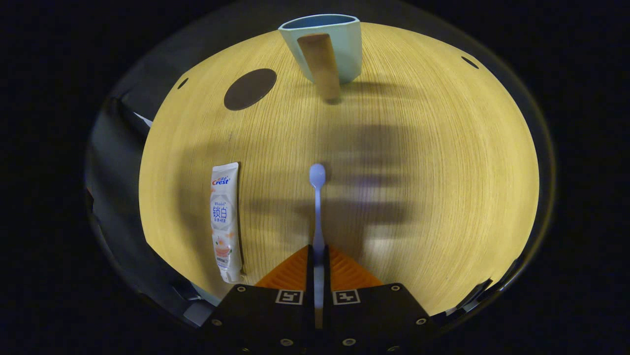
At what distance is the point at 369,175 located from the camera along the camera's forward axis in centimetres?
13.4

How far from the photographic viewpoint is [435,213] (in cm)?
11.7

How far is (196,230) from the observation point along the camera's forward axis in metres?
0.18

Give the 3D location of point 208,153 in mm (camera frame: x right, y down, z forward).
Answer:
(-149, -45, 179)

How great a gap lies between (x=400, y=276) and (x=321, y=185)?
134mm

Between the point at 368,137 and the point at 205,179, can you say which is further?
the point at 205,179

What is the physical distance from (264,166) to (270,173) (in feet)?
0.04

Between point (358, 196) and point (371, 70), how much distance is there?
17.8 cm

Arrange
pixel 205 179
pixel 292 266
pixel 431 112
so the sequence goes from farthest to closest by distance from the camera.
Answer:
pixel 205 179, pixel 431 112, pixel 292 266

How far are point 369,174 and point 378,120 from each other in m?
0.06

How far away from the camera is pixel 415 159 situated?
12.7 cm

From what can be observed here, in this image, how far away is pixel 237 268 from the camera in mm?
142

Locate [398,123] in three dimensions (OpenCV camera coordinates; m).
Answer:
(0.083, -0.066, 0.133)

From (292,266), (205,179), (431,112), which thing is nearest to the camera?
(292,266)

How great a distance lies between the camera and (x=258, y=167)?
0.521 feet

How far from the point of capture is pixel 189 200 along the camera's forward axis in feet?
0.60

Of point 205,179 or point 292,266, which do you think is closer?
point 292,266

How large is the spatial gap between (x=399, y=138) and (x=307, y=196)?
0.357 feet

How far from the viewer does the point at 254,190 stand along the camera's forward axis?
157 mm

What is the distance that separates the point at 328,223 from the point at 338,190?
0.04 metres

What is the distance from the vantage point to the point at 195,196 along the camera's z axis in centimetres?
17.9

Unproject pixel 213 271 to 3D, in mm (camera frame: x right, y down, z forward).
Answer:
(-159, 158, 166)

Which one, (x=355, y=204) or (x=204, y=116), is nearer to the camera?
(x=355, y=204)
